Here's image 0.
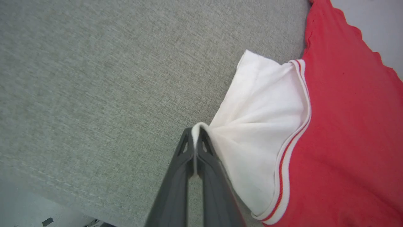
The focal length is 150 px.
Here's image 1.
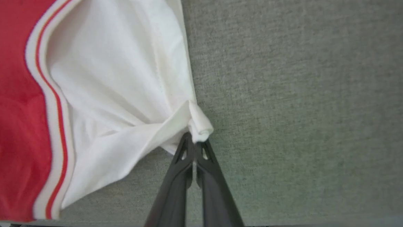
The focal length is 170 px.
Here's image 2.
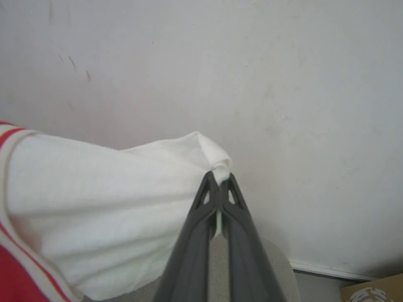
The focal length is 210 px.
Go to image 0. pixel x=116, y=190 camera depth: 10.6 centimeters
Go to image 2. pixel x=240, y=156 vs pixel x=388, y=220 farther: Pixel x=388, y=220
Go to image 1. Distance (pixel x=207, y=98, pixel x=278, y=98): 4.3 centimeters
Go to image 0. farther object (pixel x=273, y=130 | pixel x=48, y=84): Pixel x=273, y=130
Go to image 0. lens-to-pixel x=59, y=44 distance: 10.5 centimeters
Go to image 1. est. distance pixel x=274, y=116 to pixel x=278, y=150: 2.3 centimeters
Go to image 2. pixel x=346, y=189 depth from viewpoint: 38.2 centimeters
